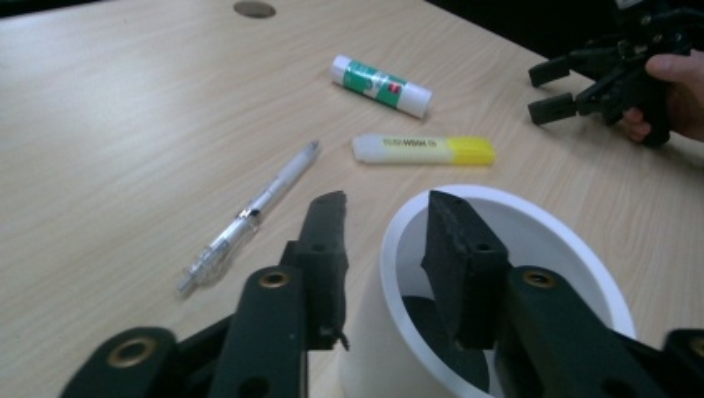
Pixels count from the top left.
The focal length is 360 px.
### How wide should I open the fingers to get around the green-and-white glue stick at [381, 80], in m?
0.03 m

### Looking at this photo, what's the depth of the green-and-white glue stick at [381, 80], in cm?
32 cm

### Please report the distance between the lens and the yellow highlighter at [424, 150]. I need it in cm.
29 cm

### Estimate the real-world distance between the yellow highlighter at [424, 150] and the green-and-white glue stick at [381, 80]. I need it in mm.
82 mm

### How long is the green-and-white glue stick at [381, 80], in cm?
10 cm

